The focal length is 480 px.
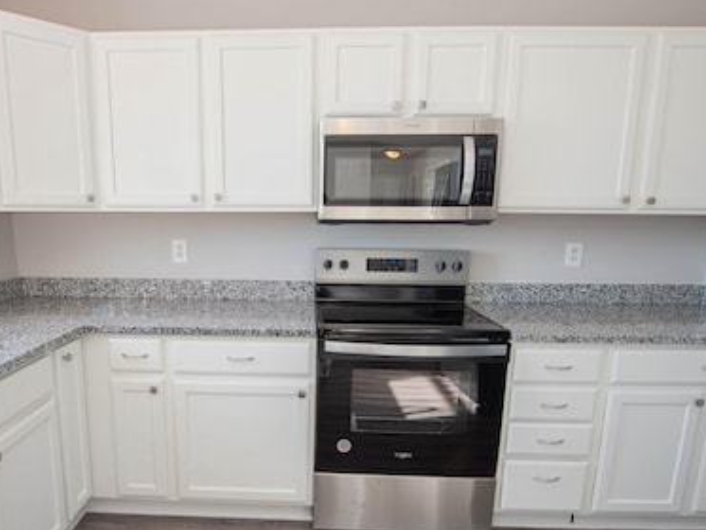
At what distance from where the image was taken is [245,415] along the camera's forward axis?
1.99m

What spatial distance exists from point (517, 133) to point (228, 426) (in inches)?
72.0

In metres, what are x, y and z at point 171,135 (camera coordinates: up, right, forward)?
(0.59, -0.85, 2.15)

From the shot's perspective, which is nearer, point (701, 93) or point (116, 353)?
point (116, 353)

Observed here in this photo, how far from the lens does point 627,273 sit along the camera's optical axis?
2732 millimetres

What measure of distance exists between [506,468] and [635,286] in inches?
50.0

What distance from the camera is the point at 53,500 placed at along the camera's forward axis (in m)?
1.65

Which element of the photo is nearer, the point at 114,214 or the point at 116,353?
the point at 116,353

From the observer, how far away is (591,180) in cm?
236

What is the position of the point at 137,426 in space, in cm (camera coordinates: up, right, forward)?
(-73, -97, 196)

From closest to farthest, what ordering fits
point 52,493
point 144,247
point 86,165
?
point 52,493 → point 86,165 → point 144,247

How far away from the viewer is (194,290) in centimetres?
249

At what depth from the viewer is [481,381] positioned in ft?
6.65

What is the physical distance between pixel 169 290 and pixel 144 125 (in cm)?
85

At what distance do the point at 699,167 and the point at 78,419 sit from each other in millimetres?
2948

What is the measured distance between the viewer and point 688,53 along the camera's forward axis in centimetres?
233

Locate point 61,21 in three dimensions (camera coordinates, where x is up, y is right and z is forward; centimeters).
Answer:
(123, -150, 235)

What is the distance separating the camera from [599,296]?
271 centimetres

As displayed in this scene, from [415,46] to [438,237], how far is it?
0.91 metres

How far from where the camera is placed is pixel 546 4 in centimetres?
257

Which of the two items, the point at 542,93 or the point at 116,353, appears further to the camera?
the point at 542,93

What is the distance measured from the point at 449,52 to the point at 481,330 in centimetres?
121

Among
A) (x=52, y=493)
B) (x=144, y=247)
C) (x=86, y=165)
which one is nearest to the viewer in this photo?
(x=52, y=493)
